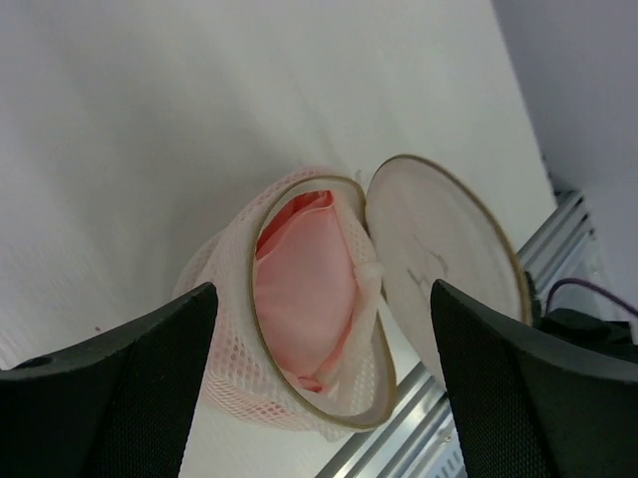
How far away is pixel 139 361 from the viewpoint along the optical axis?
89 millimetres

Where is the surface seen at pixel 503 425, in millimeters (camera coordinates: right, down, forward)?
(41, 42, 88)

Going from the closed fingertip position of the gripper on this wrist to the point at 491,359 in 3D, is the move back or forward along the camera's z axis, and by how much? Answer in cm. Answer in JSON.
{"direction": "back", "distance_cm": 5.5}

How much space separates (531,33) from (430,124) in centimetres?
25.8

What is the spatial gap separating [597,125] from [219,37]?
0.522m

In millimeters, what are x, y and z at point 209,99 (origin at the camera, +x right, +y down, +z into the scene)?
(-84, -104, 286)

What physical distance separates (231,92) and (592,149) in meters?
0.531

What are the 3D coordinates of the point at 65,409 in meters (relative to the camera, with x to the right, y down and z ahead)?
(-0.043, 0.028, 0.064)

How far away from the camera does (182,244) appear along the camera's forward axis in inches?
10.75

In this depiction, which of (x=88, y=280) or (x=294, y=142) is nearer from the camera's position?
(x=88, y=280)

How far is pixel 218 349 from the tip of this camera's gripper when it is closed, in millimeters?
63

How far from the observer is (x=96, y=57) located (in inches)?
9.68

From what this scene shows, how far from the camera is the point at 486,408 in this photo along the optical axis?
9.8cm

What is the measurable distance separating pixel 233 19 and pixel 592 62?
47.0 cm

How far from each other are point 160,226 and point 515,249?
0.438 meters

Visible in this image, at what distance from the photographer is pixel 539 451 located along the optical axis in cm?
7.4

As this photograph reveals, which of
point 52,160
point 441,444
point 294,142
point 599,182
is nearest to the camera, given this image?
point 52,160

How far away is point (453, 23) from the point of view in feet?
1.468

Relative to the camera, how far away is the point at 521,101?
1.727ft

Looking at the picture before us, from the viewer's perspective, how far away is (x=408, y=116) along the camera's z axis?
402mm

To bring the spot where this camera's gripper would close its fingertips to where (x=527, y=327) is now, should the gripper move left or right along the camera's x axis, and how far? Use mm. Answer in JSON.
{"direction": "right", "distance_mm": 54}

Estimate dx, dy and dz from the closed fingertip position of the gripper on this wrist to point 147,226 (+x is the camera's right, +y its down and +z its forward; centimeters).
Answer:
(-11.7, -2.8, 11.1)

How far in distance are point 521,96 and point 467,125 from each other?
19.2cm

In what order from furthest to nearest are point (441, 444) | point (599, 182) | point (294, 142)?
point (599, 182) → point (441, 444) → point (294, 142)

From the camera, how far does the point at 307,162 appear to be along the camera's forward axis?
33.3 centimetres

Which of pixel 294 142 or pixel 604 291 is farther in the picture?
pixel 604 291
